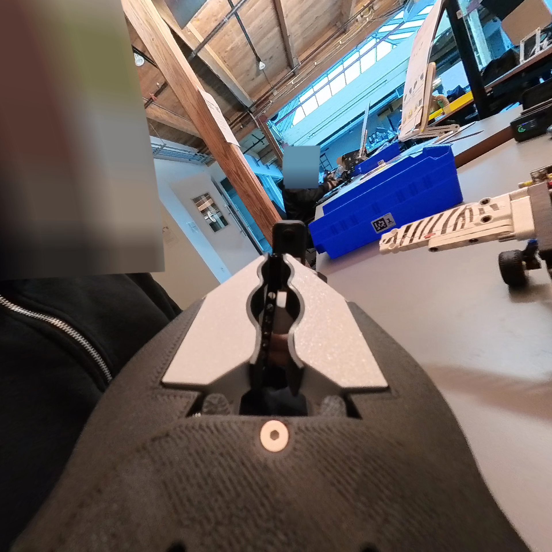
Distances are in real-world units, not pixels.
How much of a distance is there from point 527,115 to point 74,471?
0.819 meters

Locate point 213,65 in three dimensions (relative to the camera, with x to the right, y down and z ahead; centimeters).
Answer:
(-94.3, -319.4, 350.8)

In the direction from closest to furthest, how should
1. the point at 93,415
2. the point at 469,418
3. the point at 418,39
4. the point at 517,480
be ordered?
the point at 93,415
the point at 517,480
the point at 469,418
the point at 418,39

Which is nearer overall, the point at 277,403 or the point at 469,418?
the point at 469,418

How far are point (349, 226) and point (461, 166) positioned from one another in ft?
1.412

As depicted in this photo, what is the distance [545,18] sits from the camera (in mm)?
1626

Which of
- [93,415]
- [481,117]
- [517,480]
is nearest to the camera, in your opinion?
[93,415]

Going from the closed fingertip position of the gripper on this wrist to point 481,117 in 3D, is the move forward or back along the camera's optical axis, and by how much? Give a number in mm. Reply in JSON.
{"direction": "forward", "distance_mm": 1066}

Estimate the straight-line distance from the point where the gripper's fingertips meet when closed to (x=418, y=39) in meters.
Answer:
1.522

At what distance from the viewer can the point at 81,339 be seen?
0.201 meters

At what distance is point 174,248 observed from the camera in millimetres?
4256

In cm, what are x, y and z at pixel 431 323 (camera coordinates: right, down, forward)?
(15.0, 4.5, 22.3)

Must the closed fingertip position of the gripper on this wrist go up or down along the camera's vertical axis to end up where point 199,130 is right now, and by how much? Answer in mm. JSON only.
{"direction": "up", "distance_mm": 1114}

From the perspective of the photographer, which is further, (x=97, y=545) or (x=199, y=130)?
(x=199, y=130)

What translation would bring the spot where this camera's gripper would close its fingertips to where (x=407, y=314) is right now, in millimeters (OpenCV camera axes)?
(143, 56, 99)

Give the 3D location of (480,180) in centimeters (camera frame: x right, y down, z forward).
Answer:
(40.6, -18.8, 45.8)

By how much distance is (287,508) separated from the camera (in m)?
0.041

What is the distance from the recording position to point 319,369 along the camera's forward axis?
2.67 inches

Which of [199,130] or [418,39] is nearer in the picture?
[418,39]

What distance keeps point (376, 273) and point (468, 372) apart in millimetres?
220

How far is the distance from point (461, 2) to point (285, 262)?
24.749ft

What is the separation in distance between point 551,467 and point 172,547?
0.169 meters

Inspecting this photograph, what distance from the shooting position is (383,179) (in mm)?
612

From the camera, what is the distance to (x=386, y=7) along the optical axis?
14.752 feet

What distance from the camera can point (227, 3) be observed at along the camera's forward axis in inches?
120.24

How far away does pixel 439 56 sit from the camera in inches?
184.52

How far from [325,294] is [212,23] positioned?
15.675 feet
